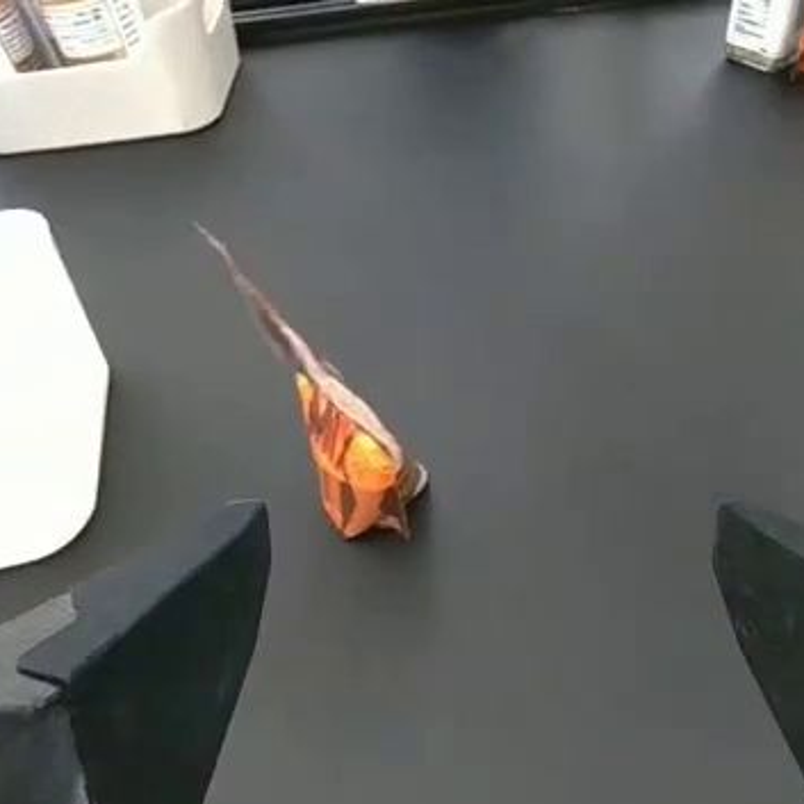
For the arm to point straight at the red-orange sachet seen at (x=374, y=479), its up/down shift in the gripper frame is 1.9 inches down.
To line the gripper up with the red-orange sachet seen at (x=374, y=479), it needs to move 1.1 inches to the left.
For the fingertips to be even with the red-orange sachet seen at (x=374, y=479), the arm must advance 5.1 inches.
